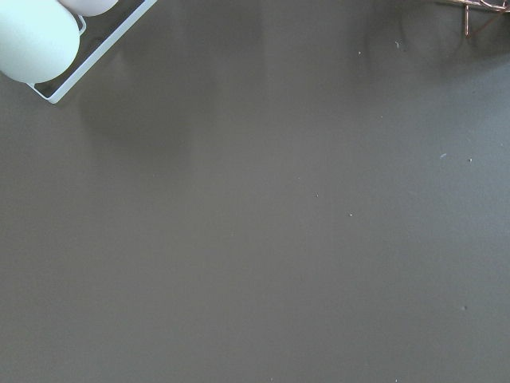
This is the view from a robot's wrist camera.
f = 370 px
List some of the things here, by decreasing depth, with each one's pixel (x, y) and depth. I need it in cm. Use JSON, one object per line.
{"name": "white dish rack", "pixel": [52, 91], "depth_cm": 38.5}
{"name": "white mug", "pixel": [40, 39], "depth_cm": 27.9}

